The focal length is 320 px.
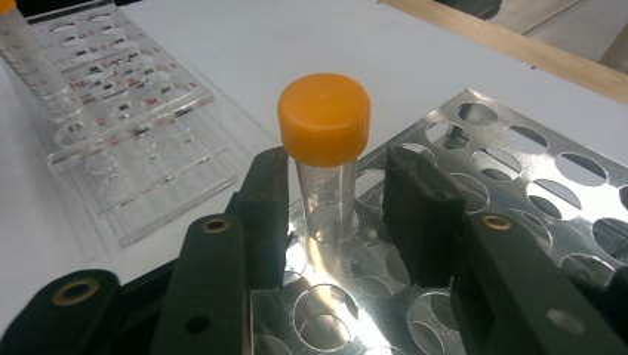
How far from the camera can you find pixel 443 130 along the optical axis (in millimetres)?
148

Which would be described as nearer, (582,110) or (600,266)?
(600,266)

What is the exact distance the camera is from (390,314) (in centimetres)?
9.4

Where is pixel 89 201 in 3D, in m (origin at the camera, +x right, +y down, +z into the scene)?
(-0.147, 0.016, 0.210)

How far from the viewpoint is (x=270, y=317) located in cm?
9.3

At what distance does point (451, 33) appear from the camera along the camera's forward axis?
0.356m

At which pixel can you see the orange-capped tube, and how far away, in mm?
[326,148], 69 mm

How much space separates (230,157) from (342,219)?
0.158 meters

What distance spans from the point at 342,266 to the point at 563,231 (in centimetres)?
8.0

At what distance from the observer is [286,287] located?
0.096 meters

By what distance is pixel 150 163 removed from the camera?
7.70 inches

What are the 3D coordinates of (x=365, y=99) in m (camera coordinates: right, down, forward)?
(0.011, -0.017, 0.071)

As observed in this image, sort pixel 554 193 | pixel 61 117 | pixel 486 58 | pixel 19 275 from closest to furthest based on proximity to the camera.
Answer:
pixel 554 193 → pixel 61 117 → pixel 19 275 → pixel 486 58

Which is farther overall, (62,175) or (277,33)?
(277,33)

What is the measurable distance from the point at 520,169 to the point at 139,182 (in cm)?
19.6

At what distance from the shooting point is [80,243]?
19.1 cm

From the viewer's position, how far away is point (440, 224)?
69 millimetres
